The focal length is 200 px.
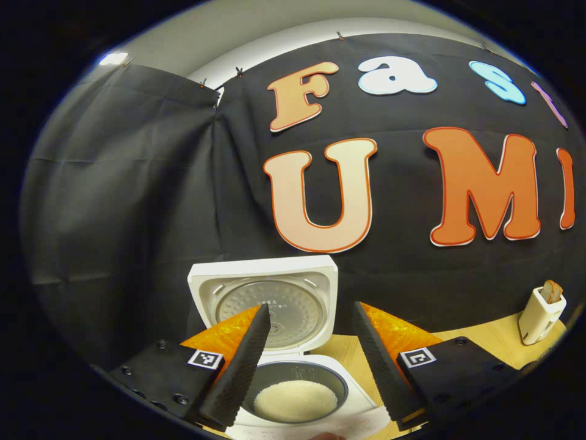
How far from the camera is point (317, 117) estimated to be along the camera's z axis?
0.503m

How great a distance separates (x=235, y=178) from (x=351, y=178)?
492 mm

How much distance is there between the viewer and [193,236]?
66.6cm

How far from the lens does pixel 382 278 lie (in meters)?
0.447

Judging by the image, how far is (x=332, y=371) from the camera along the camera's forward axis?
272 millimetres

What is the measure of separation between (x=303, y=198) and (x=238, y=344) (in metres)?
0.480

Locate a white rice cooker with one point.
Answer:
[310, 397]

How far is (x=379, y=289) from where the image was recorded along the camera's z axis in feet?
1.499

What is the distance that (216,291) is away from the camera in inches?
11.02

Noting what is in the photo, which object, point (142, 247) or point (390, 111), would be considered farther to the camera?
point (142, 247)

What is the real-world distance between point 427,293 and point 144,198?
36.55 inches

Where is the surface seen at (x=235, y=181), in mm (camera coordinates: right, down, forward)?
(-233, -178, 755)

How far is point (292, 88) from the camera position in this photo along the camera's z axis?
56.8cm

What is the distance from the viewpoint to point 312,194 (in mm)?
520

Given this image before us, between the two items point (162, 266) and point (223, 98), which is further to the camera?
point (223, 98)

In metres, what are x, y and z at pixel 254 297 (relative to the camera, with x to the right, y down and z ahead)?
(-0.066, 0.143, 0.294)

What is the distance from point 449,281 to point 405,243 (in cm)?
18.8

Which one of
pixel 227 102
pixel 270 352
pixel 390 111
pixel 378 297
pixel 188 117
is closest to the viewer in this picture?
pixel 270 352
